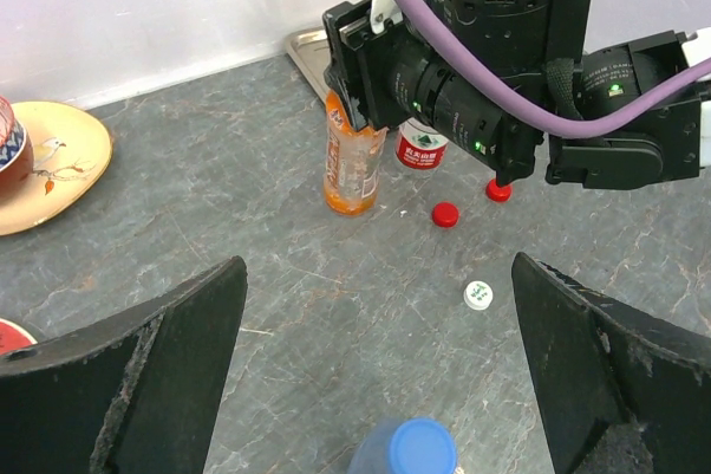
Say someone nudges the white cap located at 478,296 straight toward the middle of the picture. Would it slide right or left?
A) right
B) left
B
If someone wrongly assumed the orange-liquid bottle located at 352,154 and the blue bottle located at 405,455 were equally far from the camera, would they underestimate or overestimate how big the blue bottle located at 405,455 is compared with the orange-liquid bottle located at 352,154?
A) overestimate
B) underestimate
A
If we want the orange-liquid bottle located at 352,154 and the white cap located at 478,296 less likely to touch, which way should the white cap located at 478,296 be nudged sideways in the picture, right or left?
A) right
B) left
A
